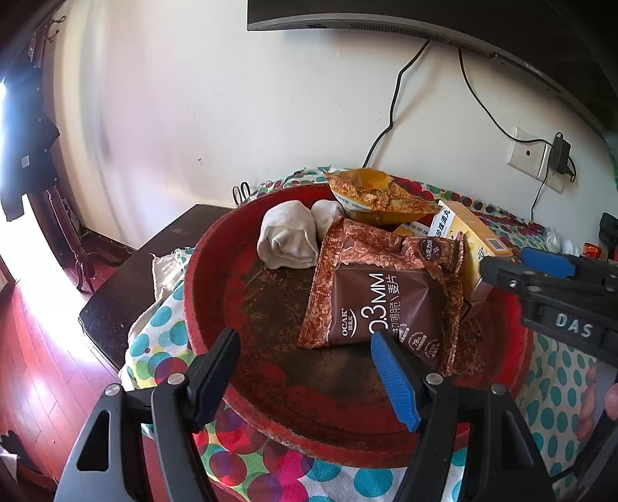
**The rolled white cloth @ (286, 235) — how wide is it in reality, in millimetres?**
About 53 mm across.

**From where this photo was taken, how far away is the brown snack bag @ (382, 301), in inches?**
The camera is 5.9 in from the brown snack bag @ (382, 301).

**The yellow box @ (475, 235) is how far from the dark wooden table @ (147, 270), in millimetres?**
Around 560 mm, point to point.

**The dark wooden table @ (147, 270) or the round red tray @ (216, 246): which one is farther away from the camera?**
Farther: the dark wooden table

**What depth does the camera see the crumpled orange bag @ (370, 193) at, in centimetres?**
About 21.4 cm.

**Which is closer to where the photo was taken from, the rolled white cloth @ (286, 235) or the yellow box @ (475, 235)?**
The nearer one is the yellow box.

